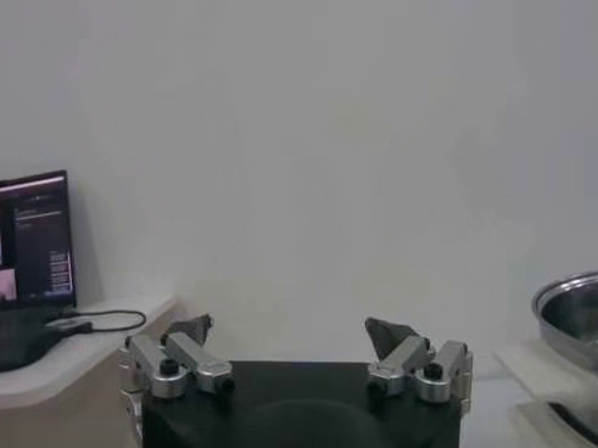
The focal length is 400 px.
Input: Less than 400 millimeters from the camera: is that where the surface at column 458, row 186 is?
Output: no
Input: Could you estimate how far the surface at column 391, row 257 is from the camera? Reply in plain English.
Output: It's roughly 683 millimeters from the lens.
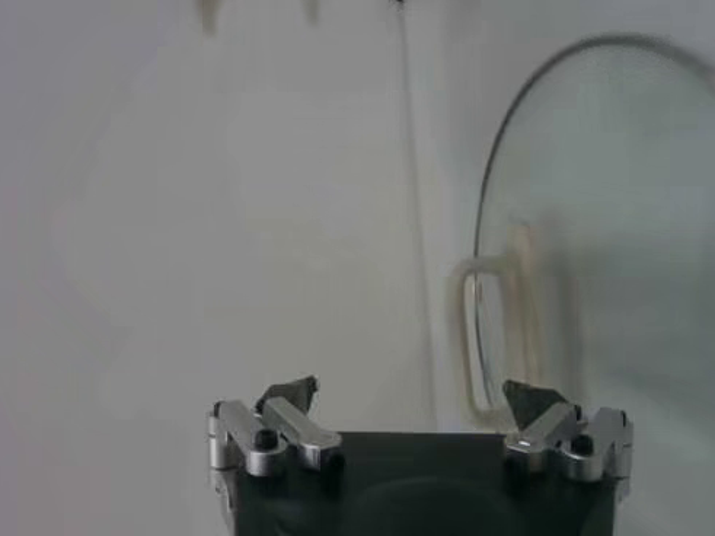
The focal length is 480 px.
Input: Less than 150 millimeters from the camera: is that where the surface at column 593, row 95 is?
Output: no
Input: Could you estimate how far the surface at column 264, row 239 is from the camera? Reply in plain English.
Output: It's roughly 590 millimeters from the lens.
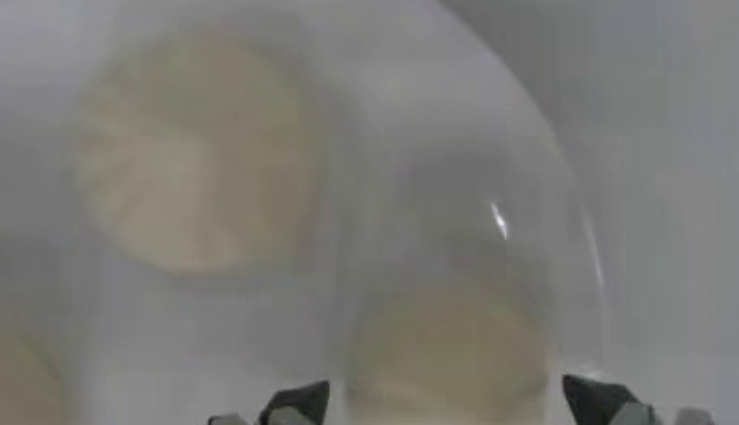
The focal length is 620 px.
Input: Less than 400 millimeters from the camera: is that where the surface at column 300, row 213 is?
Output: yes
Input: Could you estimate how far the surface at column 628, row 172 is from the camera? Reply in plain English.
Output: It's roughly 274 millimeters from the lens.
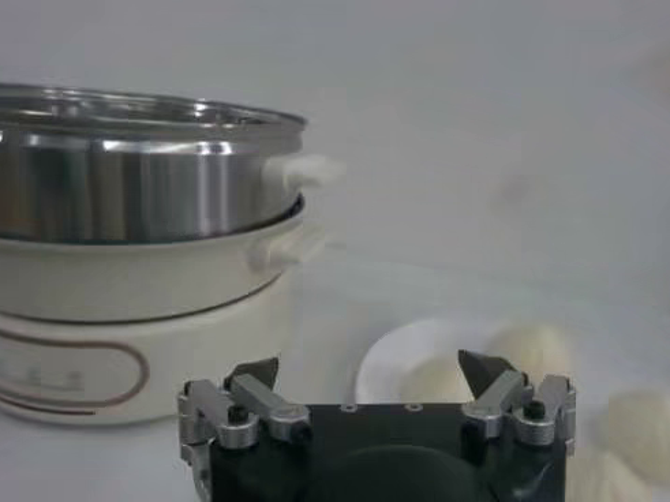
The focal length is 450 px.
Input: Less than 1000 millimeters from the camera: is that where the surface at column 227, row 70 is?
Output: yes
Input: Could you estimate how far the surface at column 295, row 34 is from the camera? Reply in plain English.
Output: It's roughly 691 millimeters from the lens.
